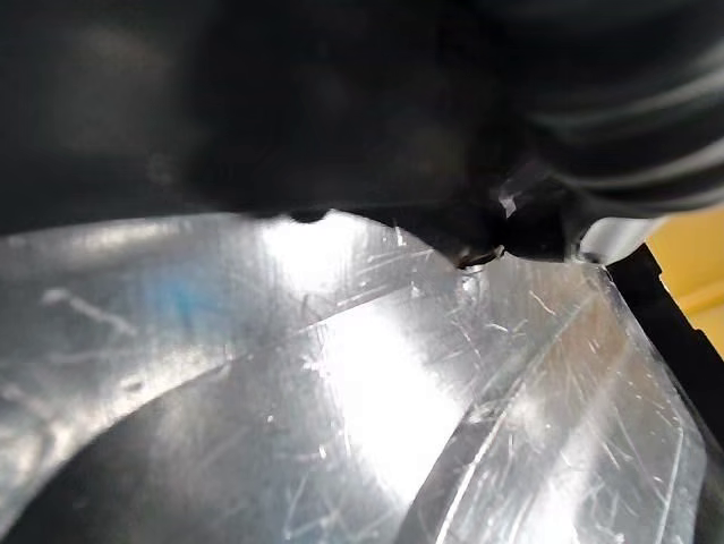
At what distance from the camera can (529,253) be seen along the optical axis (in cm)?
8.3

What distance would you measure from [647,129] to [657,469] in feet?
0.416

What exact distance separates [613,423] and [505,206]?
0.287 ft

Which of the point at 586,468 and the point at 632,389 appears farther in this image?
the point at 632,389

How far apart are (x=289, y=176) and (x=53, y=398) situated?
46 millimetres

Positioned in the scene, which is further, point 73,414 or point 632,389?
point 632,389

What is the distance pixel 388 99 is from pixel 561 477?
0.341 feet

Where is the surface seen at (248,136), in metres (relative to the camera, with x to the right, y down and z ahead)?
(-0.018, -0.022, 0.057)

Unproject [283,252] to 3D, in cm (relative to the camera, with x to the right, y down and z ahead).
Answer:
(-1.4, -0.4, 6.3)

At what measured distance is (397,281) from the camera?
0.259ft

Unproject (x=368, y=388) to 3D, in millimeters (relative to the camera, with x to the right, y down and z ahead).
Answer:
(1, 23, 67)

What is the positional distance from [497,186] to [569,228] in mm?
20

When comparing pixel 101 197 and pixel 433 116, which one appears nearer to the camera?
pixel 101 197

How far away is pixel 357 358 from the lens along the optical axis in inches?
2.66

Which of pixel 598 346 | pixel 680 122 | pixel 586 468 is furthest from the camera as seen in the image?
pixel 598 346

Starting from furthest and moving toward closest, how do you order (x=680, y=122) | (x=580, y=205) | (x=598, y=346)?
(x=598, y=346) > (x=580, y=205) > (x=680, y=122)

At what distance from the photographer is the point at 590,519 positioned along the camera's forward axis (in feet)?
0.287

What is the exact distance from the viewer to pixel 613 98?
0.145 feet

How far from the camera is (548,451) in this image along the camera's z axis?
0.301 ft

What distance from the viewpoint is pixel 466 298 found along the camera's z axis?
9.1 centimetres

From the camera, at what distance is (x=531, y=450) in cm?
8.8

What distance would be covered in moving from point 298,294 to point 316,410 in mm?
21

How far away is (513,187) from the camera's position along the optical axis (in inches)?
3.14
